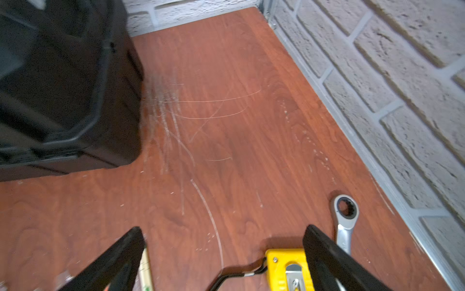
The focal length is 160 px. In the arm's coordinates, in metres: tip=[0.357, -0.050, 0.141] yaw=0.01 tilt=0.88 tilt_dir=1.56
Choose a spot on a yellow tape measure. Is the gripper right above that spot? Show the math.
Yellow tape measure: pixel (284, 267)
Spot straight below the gripper: (225, 228)
Offset right in the picture ≈ 0.065 m
Offset up in the picture ≈ -0.035 m
Picture right, in the arm's axes = (cos(yaw), sin(yaw)) = (cos(0.01), sin(0.01)) = (1.000, 0.010)
Picture up, in the arm's axes = (-sin(yaw), cos(yaw)) = (-0.010, 1.000)
Move = offset right × picture right + offset up × picture up = 0.065 × (1.000, 0.010) + (-0.035) × (-0.010, 1.000) = (0.065, -0.034) m
Goal = tip + move = (0.357, -0.050) + (0.065, -0.034) = (0.422, -0.084) m
Length of the move = √(0.065² + (-0.034)²) = 0.073 m
Lined up (within 0.02 m)? 0.073 ≥ 0.02, so no
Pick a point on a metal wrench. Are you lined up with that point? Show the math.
Metal wrench: pixel (345, 216)
Spot straight below the gripper: (225, 228)
Offset right in the picture ≈ 0.158 m
Offset up in the picture ≈ 0.014 m
Picture right, in the arm's axes = (cos(yaw), sin(yaw)) = (cos(0.01), sin(0.01)) = (1.000, 0.010)
Picture up, in the arm's axes = (-sin(yaw), cos(yaw)) = (-0.010, 1.000)
Move = offset right × picture right + offset up × picture up = 0.158 × (1.000, 0.010) + 0.014 × (-0.010, 1.000) = (0.158, 0.016) m
Goal = tip + move = (0.357, -0.050) + (0.158, 0.016) = (0.515, -0.034) m
Length of the move = √(0.158² + 0.016²) = 0.159 m
Lined up (within 0.02 m)? 0.159 ≥ 0.02, so no
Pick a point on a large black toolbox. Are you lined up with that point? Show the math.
Large black toolbox: pixel (63, 88)
Spot straight below the gripper: (225, 228)
Offset right in the picture ≈ -0.132 m
Offset up in the picture ≈ 0.097 m
Picture right, in the arm's axes = (cos(yaw), sin(yaw)) = (cos(0.01), sin(0.01)) = (1.000, 0.010)
Picture up, in the arm's axes = (-sin(yaw), cos(yaw)) = (-0.010, 1.000)
Move = offset right × picture right + offset up × picture up = -0.132 × (1.000, 0.010) + 0.097 × (-0.010, 1.000) = (-0.133, 0.096) m
Goal = tip + move = (0.357, -0.050) + (-0.133, 0.096) = (0.224, 0.046) m
Length of the move = √((-0.133)² + 0.096²) = 0.164 m
Lined up (within 0.02 m)? 0.164 ≥ 0.02, so no
